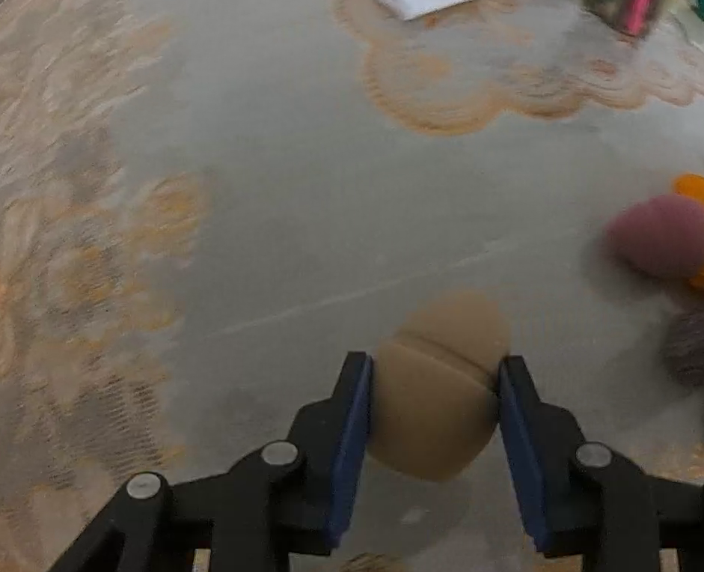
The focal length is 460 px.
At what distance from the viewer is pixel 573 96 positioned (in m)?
0.22

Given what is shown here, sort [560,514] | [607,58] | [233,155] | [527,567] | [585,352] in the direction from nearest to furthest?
[560,514]
[527,567]
[585,352]
[233,155]
[607,58]

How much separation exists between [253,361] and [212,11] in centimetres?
19.6

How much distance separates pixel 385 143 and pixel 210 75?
0.10 metres

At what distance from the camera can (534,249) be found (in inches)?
7.16

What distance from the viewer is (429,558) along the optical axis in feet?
0.45

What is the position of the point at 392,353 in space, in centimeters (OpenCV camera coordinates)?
(1.0, 1.7, 11.8)

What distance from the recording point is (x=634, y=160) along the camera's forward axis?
0.674ft

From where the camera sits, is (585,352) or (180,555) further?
(585,352)

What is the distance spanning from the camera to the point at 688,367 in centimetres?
15.1

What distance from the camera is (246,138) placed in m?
0.19

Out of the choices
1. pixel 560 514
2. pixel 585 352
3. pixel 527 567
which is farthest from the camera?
pixel 585 352

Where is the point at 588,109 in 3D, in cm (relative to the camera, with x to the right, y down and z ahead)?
(12.8, -9.7, 21.5)

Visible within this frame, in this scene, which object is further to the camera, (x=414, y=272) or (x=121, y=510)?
(x=414, y=272)

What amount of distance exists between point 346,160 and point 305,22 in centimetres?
9.7

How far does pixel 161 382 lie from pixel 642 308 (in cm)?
20.0

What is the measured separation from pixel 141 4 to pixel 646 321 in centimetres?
32.8

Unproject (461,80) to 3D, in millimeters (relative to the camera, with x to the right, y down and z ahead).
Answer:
(53, -105, 213)

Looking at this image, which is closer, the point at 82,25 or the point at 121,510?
the point at 121,510

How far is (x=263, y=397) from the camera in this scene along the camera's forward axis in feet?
0.51

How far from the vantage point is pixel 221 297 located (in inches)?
6.56

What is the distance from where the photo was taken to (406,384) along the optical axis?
11.4 centimetres

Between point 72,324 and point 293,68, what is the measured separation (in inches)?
6.07
